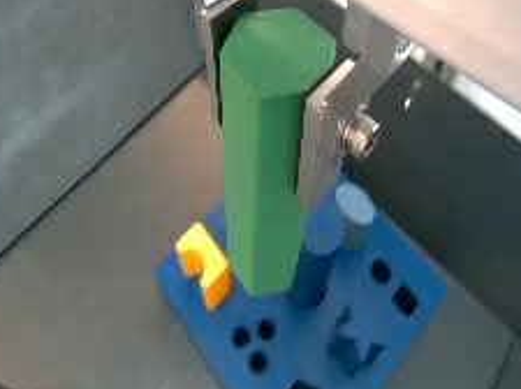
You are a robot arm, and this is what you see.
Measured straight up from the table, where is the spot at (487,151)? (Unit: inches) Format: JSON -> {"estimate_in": 5.1}
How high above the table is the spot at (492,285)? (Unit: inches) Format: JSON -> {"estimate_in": 1.1}
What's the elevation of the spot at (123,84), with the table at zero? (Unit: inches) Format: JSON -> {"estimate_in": 1.4}
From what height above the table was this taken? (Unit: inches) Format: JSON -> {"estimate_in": 16.5}
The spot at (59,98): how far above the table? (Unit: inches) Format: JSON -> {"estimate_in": 2.4}
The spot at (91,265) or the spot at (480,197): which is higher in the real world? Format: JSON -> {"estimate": "spot at (480,197)"}
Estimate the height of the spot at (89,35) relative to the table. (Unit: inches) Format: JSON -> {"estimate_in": 3.1}
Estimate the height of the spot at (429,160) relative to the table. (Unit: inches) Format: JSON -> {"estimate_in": 3.4}
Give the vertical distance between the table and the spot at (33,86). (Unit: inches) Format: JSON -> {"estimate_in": 3.0}
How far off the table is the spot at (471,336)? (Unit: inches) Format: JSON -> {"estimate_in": 0.0}
